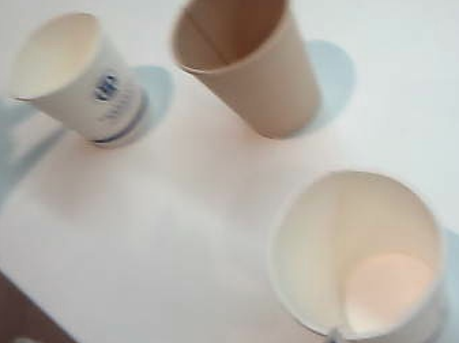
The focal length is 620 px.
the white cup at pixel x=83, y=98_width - 6.3 centimeters
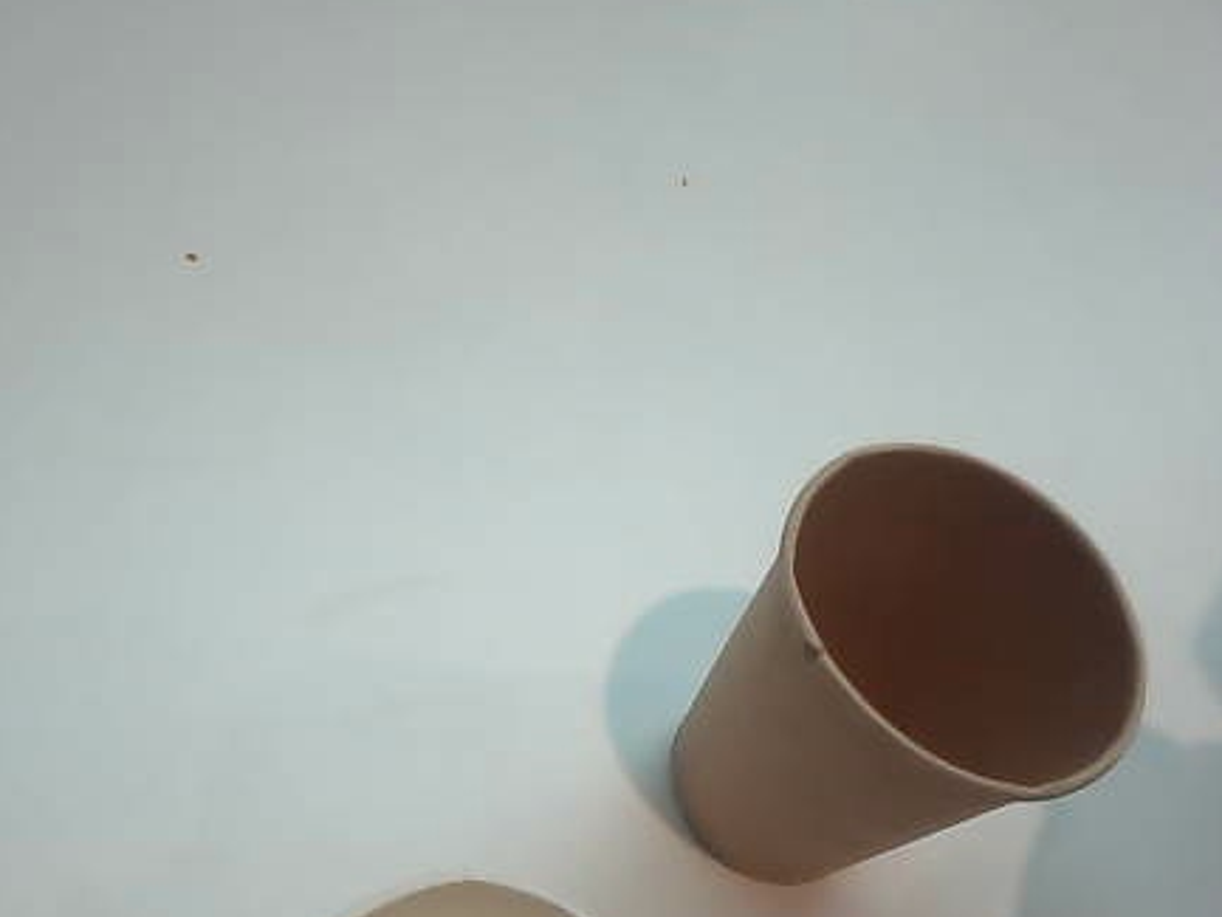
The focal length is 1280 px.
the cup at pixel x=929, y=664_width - 9.4 centimeters
